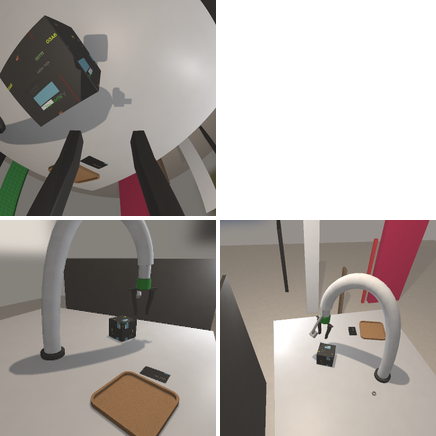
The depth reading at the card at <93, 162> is 33 centimetres.
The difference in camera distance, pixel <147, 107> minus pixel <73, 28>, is 9 centimetres.
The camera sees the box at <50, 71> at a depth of 9 centimetres.
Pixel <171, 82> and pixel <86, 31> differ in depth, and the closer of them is pixel <86, 31>.
